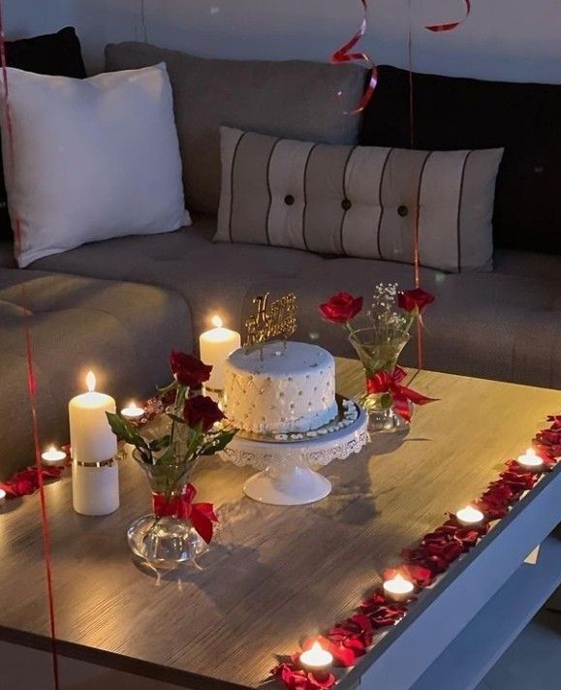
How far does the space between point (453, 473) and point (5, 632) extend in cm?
75

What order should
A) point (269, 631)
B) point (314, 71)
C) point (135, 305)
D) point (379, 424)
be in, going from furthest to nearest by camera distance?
point (314, 71) > point (135, 305) > point (379, 424) > point (269, 631)

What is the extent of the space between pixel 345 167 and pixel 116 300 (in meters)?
0.66

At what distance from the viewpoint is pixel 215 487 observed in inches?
78.1

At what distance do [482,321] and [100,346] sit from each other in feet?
2.46

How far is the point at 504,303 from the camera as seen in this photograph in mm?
2696

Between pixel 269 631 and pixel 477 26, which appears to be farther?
pixel 477 26

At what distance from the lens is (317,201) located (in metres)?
3.07

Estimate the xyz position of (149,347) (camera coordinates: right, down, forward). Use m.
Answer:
(-0.26, 0.00, 2.69)

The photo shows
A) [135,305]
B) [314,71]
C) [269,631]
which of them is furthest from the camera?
[314,71]

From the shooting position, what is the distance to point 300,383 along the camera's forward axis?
6.12 feet

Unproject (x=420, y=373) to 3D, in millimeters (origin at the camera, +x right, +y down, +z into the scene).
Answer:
(259, 53, 2460)

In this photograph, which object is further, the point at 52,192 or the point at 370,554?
the point at 52,192

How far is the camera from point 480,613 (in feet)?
6.80

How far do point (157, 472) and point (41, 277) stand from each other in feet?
4.15

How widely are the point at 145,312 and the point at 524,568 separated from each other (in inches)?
37.4

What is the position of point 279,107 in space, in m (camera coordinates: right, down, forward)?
(0.00, -0.58, 3.25)

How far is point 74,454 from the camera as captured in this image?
1.88m

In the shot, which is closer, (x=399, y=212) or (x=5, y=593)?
(x=5, y=593)

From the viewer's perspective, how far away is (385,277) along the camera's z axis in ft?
9.49

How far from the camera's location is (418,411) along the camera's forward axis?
2279mm

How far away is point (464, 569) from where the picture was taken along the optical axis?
178cm

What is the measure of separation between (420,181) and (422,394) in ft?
2.51
